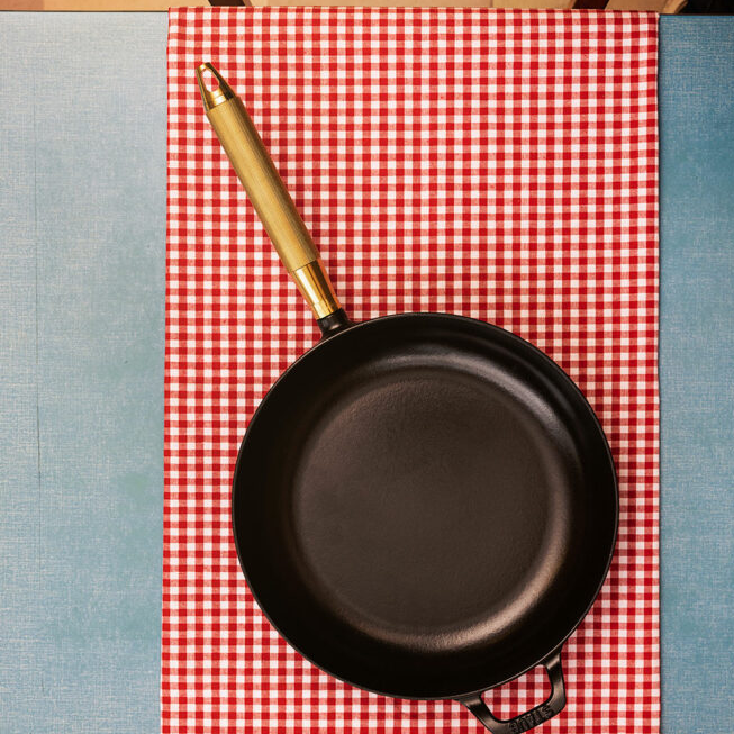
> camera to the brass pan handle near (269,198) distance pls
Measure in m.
about 0.692 m
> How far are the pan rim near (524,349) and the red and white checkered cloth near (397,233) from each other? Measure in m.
about 0.140 m
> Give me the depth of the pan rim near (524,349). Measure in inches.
about 28.0 in
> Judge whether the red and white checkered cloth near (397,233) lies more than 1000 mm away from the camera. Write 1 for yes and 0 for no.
0
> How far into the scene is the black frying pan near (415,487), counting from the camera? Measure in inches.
about 28.8 in
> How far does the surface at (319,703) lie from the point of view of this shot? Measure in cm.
about 76.0 cm
